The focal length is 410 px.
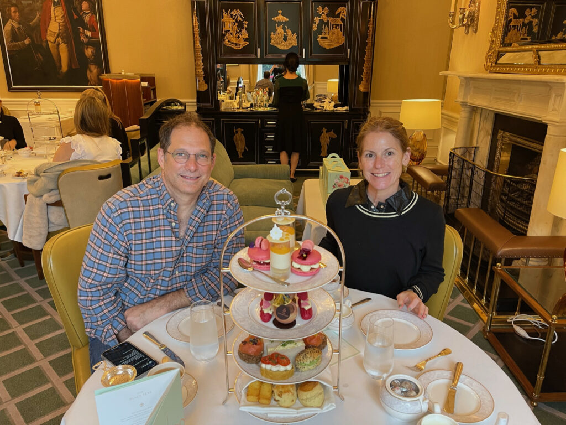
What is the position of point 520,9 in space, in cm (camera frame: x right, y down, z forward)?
(207, -176, 353)

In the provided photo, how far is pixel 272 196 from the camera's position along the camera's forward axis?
3.45 m

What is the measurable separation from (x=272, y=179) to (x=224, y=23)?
257 centimetres

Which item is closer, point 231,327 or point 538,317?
point 231,327

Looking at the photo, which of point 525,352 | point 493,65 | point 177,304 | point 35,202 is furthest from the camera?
point 493,65

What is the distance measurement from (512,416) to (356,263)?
0.73 metres

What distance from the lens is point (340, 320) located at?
0.89 meters

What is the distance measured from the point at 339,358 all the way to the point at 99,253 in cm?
87

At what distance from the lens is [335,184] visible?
2750 millimetres

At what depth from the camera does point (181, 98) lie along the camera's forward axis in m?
6.14

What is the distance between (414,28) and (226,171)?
4.08 m

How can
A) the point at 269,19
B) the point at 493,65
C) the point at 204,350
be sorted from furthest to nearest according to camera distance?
the point at 269,19 > the point at 493,65 > the point at 204,350

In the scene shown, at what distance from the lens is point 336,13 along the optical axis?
5230 mm

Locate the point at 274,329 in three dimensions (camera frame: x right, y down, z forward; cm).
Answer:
(-2, 25, 88)

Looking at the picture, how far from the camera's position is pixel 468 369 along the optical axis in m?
1.08

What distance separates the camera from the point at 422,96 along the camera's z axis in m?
6.27

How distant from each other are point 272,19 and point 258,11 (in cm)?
20

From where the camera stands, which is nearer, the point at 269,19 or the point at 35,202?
the point at 35,202

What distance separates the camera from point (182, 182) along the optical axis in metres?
1.43

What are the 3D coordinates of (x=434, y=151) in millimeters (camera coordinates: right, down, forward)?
(2406, -963, 6449)

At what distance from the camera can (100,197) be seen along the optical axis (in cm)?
268

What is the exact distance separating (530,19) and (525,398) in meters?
3.06

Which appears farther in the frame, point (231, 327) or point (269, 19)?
point (269, 19)
